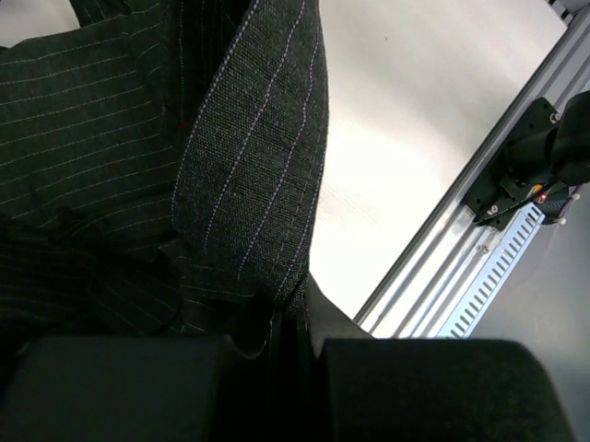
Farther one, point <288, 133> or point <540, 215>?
point <540, 215>
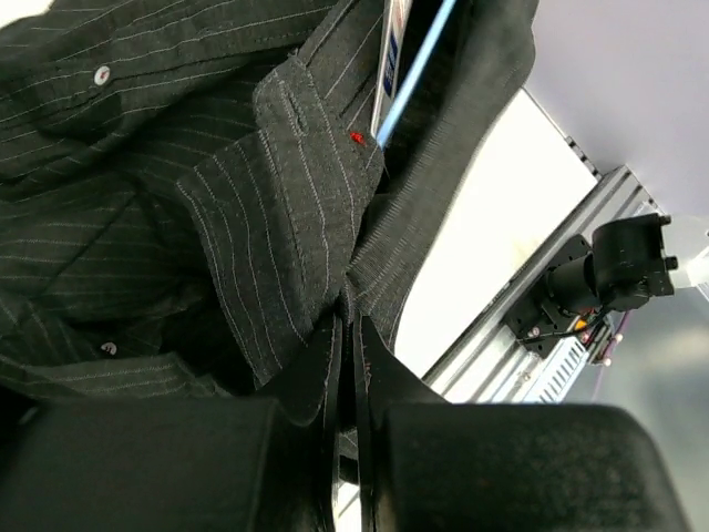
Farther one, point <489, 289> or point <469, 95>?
point <489, 289>
